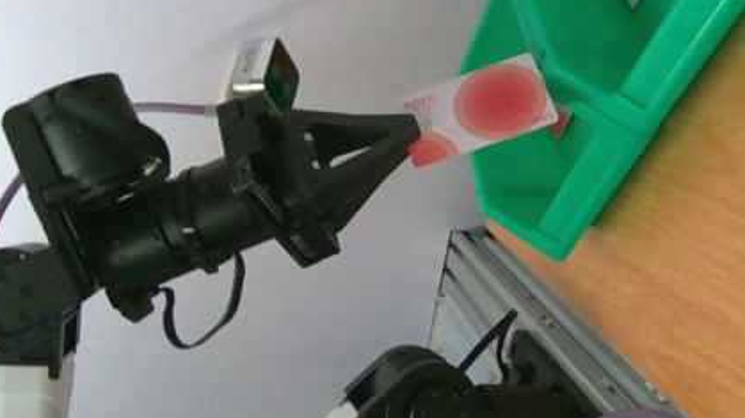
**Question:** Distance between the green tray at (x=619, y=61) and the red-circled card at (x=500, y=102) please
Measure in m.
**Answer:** 0.081 m.

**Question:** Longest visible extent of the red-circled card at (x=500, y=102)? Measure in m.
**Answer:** 0.074 m.

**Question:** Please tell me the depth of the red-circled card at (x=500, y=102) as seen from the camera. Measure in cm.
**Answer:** 40.2 cm.

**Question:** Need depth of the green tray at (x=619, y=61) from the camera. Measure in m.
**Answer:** 0.419 m.

